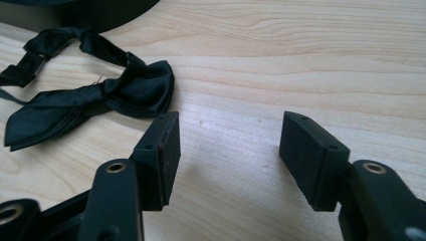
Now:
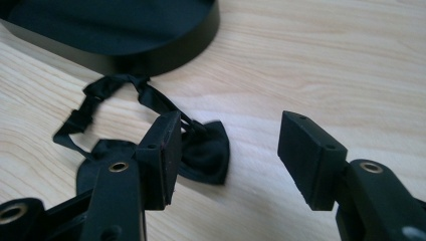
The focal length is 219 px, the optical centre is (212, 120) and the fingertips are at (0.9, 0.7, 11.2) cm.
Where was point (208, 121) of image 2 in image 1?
[153, 62]
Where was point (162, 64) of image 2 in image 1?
[111, 18]
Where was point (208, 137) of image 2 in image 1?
[151, 75]
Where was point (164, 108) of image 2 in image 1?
[106, 55]
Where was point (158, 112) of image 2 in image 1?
[103, 60]
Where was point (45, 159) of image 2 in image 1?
out of view
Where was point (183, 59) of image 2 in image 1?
[133, 13]
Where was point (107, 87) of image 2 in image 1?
[50, 43]
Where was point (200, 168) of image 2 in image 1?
[140, 103]
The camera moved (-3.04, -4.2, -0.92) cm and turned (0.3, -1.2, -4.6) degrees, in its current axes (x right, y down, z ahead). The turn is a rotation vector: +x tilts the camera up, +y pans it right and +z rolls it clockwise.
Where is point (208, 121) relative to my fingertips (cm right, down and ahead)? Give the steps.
Same point in image 1: (153, 62)
Lens distortion: small
With the camera's turn undone = (153, 62) rotated by (-0.3, 1.2, 4.6) degrees = (163, 59)
Shift in y = 59 - 121 = -62 px
Pixels from centre = 59 - 120 = -61 px
Depth = (focal length * move down - pixels from centre * move ahead) / shift = (219 * (-4.2) - (-61) * (-0.92)) / (-62) = (-919.8 - 56.12) / (-62) = -975.92 / (-62) = 15.7 cm
Right of the camera = (x - centre x) * depth / focal length = (208 - 212) * 15.7 / 219 = -0.3 cm
Down from the camera = (y - centre y) * depth / focal length = (121 - 120) * 15.7 / 219 = 0.1 cm
Offset = (right, down, depth) - fingertips = (-0.3, 0.1, 15.7) - (0.9, 0.7, 11.2) = (-1.2, -0.6, 4.5) cm
Between the fingers? no
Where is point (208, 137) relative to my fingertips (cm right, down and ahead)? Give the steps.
Same point in image 1: (151, 75)
Lens distortion: small
With the camera's turn undone = (151, 75) rotated by (-0.3, 1.2, 4.6) degrees = (160, 72)
Shift in y = 72 - 137 = -65 px
Pixels from centre = 72 - 120 = -48 px
Depth = (focal length * move down - pixels from centre * move ahead) / shift = (219 * (-4.2) - (-48) * (-0.92)) / (-65) = (-919.8 - 44.16) / (-65) = -963.96 / (-65) = 14.8 cm
Right of the camera = (x - centre x) * depth / focal length = (208 - 212) * 14.8 / 219 = -0.3 cm
Down from the camera = (y - centre y) * depth / focal length = (137 - 120) * 14.8 / 219 = 1.1 cm
Offset = (right, down, depth) - fingertips = (-0.3, 1.1, 14.8) - (0.9, 0.7, 11.2) = (-1.2, 0.4, 3.6) cm
Between the fingers? no
